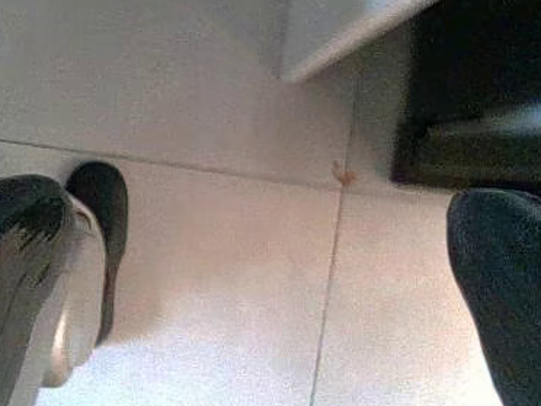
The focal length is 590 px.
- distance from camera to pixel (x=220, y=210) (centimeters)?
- 61.4 centimetres
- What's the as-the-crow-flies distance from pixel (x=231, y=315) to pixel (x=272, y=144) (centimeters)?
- 18.4 centimetres
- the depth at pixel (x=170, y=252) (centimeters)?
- 61.3 centimetres
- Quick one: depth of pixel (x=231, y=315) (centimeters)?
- 63.0 centimetres
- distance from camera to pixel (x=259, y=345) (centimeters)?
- 63.8 centimetres
